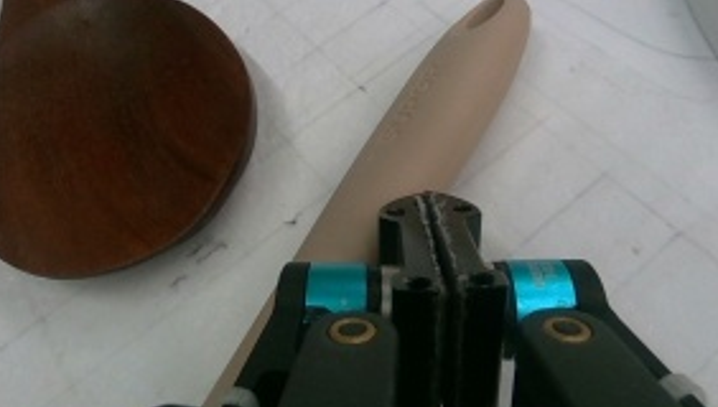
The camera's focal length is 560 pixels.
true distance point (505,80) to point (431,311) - 6.6 cm
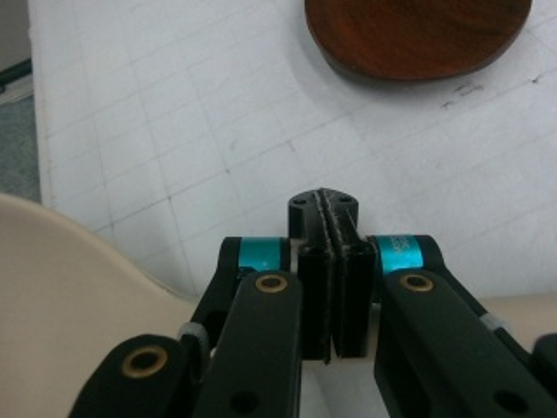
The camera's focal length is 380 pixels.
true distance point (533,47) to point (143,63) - 15.8 cm
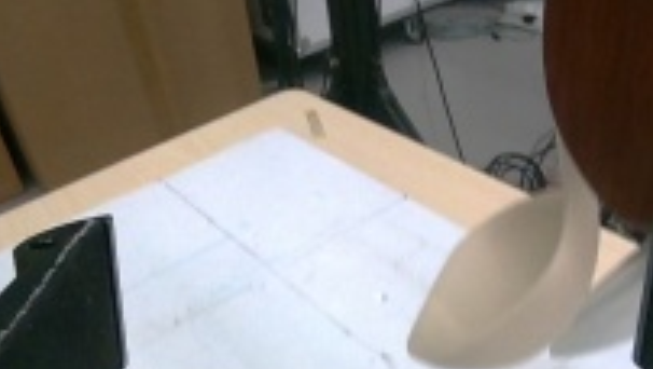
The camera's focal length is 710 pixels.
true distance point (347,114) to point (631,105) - 59.4 cm
